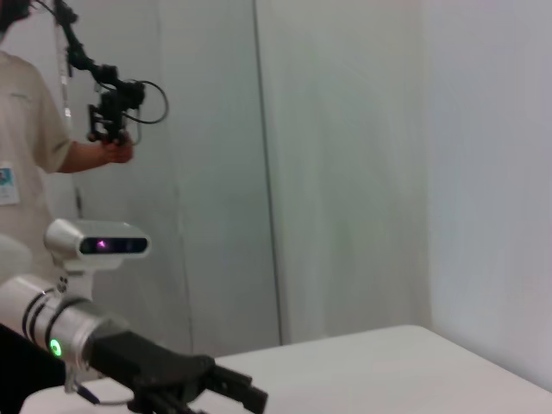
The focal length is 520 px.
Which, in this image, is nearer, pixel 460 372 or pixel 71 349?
pixel 71 349

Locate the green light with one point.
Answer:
(56,348)

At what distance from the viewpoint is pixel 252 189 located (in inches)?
79.35

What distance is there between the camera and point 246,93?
1.991 m

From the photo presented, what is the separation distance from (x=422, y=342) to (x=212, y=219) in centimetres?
127.9

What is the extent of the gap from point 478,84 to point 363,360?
0.422 metres

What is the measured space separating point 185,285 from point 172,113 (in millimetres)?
654

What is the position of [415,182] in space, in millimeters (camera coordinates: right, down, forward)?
(289, -56, 1132)

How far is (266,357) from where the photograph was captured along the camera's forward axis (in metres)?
0.795

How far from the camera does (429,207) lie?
0.838 m

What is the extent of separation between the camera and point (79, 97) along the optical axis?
71.84 inches

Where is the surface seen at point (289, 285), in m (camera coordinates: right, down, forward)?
(0.028, 0.283, 1.900)

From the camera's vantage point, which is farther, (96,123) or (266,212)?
(266,212)

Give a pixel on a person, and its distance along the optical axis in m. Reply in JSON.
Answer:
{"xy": [34, 129], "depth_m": 1.245}

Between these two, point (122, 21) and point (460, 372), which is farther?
point (122, 21)

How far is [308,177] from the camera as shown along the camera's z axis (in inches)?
65.14

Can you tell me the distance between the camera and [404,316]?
3.965 feet

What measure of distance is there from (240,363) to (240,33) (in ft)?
4.955

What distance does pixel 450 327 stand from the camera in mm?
817
